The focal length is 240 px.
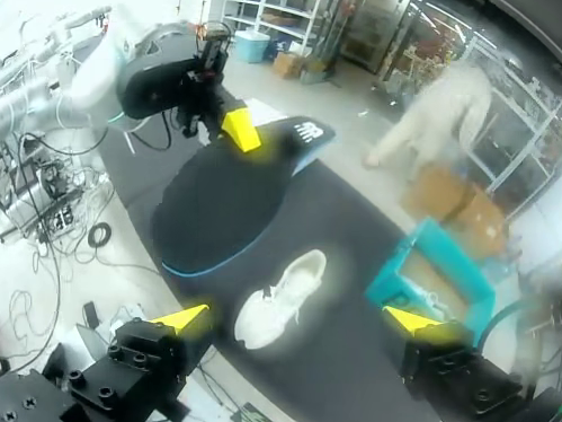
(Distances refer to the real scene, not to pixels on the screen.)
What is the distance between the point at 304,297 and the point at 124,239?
1198mm

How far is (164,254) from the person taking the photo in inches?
5.64

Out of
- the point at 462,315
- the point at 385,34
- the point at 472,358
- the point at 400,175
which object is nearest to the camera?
the point at 472,358

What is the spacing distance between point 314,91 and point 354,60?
2734 mm

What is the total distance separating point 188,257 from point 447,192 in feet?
6.824

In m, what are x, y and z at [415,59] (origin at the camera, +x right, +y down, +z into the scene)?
(2.612, -3.135, 3.527)

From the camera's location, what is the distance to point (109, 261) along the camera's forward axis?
1.101m

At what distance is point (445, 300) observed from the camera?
0.643m

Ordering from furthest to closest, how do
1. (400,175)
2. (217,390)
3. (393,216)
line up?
(400,175), (393,216), (217,390)

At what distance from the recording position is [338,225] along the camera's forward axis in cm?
75.7

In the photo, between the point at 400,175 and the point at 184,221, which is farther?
the point at 400,175

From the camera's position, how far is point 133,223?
0.617 meters

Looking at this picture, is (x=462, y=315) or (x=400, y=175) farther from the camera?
(x=400, y=175)

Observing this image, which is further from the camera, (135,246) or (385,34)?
(385,34)

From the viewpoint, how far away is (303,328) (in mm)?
542

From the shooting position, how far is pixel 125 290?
41.80 inches

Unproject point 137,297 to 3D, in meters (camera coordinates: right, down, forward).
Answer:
(-0.789, 0.451, 1.067)

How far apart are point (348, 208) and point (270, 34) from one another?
394.1 cm

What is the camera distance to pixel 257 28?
10.710 ft

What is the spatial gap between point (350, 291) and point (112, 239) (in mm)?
1345

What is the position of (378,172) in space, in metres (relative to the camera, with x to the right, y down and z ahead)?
(1.005, -0.413, 2.296)

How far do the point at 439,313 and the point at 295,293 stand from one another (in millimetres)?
414

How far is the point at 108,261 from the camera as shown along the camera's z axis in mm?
1100
